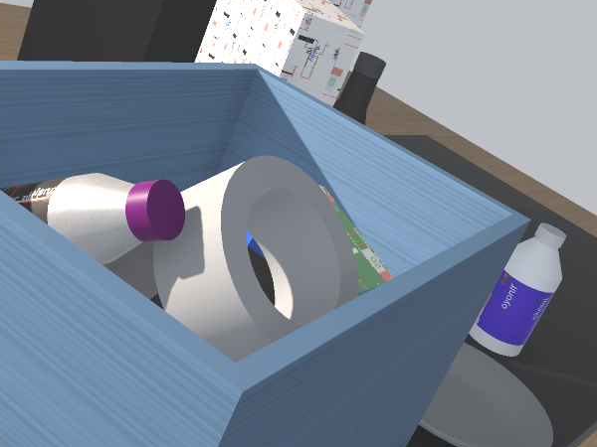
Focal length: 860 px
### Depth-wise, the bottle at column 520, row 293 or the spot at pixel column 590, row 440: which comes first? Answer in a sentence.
Weighing the bottle at column 520, row 293 against the spot at pixel column 590, row 440 for camera distance, the nearer is the bottle at column 520, row 293.

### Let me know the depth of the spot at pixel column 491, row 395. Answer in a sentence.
The distance between the camera and the spot at pixel column 491, row 395 comes out to 822 millimeters.

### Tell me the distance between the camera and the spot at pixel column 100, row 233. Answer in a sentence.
The z-distance from the camera to the spot at pixel column 100, row 233 is 417 millimeters.

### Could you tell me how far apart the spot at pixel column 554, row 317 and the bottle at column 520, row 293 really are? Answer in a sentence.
As the crow flies, the spot at pixel column 554, row 317 to the bottle at column 520, row 293 is 213 millimeters.

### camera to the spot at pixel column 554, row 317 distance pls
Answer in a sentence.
Measured from the camera, the spot at pixel column 554, row 317 is 1088 millimeters away.

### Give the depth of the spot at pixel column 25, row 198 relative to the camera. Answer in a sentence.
The distance from the camera to the spot at pixel column 25, row 198 is 437 millimeters.

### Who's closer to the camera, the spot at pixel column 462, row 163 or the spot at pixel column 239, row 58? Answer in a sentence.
In the depth comparison of the spot at pixel column 462, row 163 and the spot at pixel column 239, row 58, the closer one is the spot at pixel column 239, row 58.

